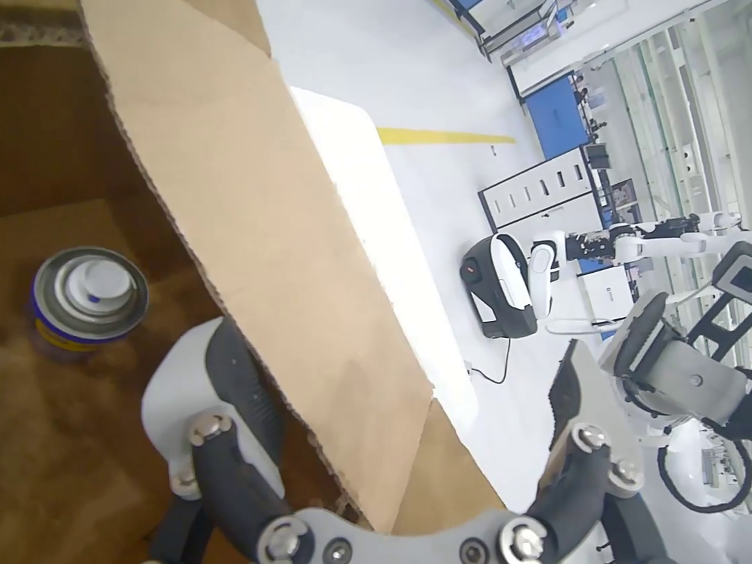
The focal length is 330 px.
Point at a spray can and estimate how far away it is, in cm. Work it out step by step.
Location: (90, 300)
Endpoints: (82, 247), (97, 346)
Size in pixels = sqrt((97 - 82)**2 + (346 - 247)**2) = 100 px
Physical size ~ 4.5 cm
Distance from the camera = focal length * physical size / size in pixels = 330 * 4.5 / 100 = 14.8 cm
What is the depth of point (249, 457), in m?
0.077
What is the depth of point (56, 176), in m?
0.165
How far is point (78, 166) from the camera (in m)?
0.166
